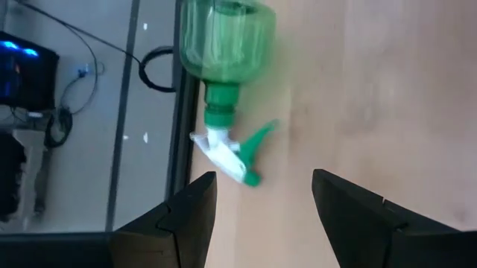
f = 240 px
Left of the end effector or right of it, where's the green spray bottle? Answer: left
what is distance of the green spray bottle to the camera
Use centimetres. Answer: 19.9
